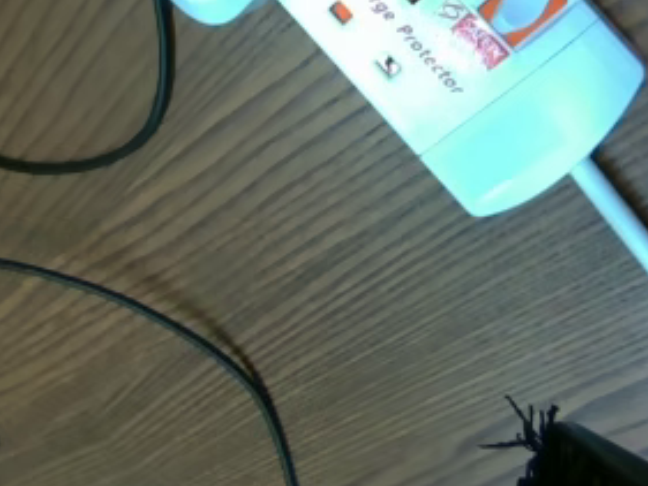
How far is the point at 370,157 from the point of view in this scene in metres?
0.285

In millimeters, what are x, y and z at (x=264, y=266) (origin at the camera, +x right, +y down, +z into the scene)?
(-26, 10, 320)

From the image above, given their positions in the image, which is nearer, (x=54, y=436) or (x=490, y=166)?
(x=490, y=166)

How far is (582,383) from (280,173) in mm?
134

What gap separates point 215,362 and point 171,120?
11.8cm

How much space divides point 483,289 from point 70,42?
192 mm

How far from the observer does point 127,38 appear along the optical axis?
0.954 ft

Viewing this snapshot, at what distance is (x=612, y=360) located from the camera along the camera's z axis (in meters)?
0.293

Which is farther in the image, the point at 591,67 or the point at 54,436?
the point at 54,436

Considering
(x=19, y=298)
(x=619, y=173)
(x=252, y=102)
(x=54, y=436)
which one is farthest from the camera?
(x=54, y=436)

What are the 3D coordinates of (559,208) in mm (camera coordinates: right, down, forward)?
(77, -12, 274)

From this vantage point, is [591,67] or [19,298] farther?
[19,298]

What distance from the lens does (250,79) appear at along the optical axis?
0.284 meters

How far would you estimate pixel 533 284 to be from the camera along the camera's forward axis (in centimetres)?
28.9

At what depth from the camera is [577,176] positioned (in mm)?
259

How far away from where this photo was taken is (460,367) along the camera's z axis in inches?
12.32

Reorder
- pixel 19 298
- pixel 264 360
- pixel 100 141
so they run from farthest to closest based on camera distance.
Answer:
pixel 19 298 > pixel 264 360 > pixel 100 141

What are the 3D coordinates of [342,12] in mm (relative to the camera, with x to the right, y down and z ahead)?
(5, -73, 238)

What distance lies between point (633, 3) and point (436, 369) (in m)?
0.152

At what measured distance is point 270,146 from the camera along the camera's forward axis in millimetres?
294

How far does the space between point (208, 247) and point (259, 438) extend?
10.0 cm

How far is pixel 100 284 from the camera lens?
0.352 m

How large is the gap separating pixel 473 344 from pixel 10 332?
0.238 m
